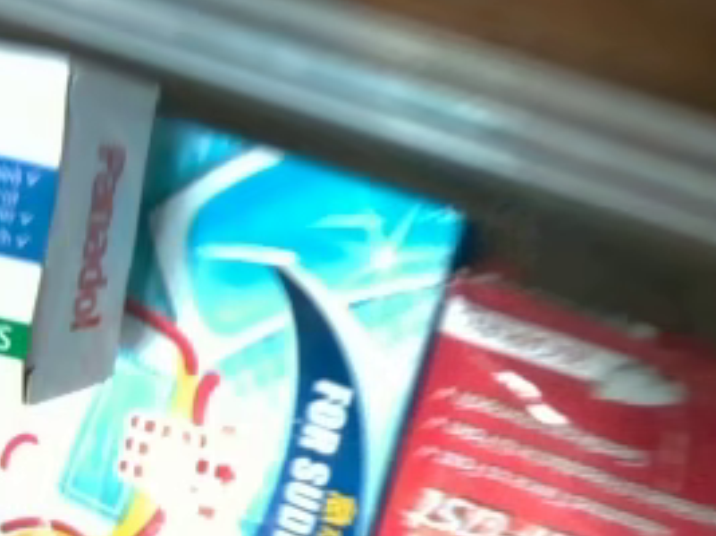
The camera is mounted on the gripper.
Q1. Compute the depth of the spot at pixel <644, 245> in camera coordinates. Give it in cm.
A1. 17.0 centimetres

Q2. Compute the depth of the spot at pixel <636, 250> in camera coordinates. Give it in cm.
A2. 17.0 centimetres

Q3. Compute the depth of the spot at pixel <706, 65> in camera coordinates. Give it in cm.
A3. 16.6 centimetres

